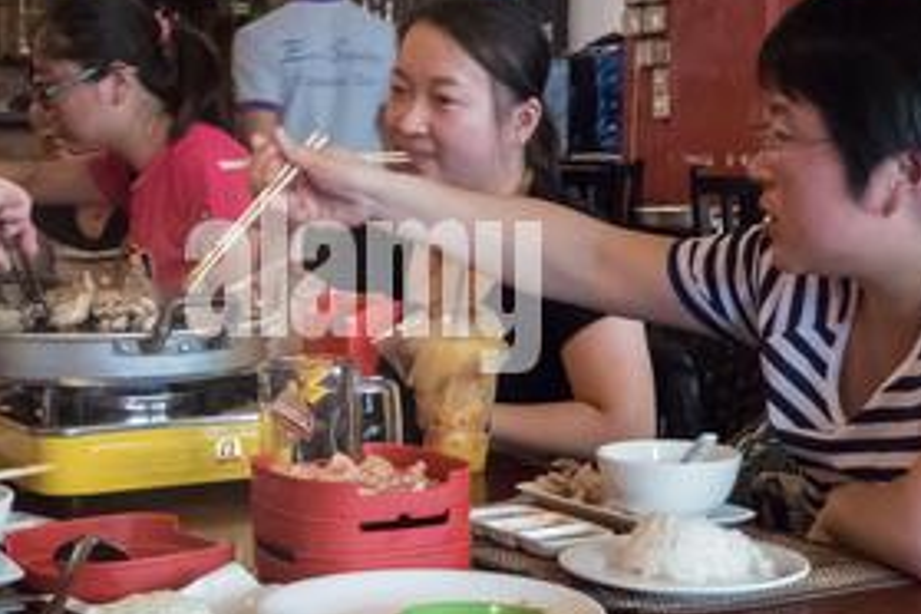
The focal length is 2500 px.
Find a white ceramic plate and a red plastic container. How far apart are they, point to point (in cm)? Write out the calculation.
White ceramic plate: pixel (397, 589), depth: about 179.8 cm
Red plastic container: pixel (117, 576), depth: about 181.0 cm
Gap across the image: about 20.3 cm
Depth gap = 181.0 - 179.8 = 1.2 cm
Straight-line distance = sqrt(gap across the image^2 + depth gap^2) = sqrt(20.3^2 + 1.2^2) = 20.3 cm
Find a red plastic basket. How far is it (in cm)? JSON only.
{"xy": [361, 519], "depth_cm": 185.0}
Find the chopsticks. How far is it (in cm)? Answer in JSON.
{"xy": [229, 242], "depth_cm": 235.6}
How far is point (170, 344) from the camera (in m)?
2.198
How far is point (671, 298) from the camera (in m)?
2.432
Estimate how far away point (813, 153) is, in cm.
210.3
